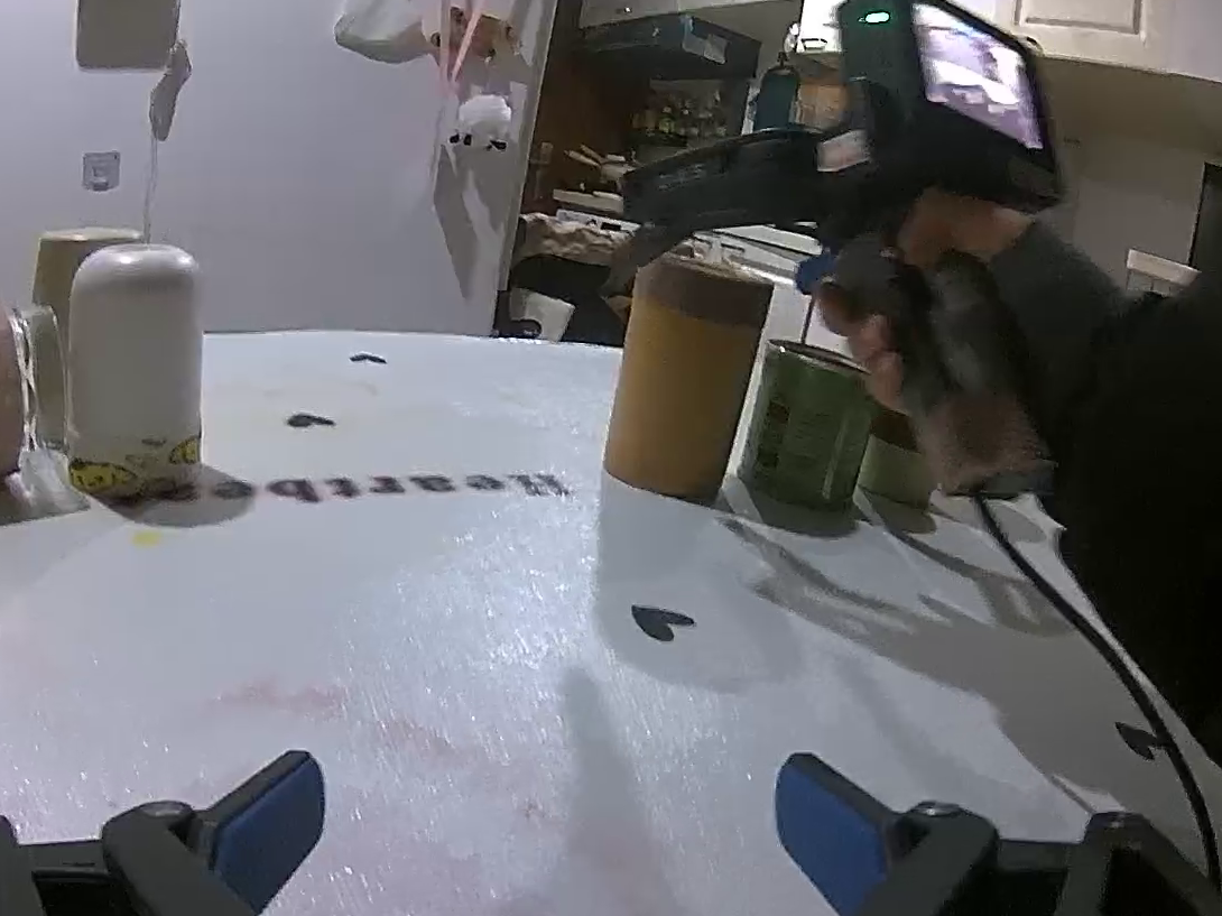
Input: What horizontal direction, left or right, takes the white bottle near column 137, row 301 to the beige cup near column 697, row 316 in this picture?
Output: Right.
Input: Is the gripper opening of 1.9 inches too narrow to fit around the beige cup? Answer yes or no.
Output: Yes.
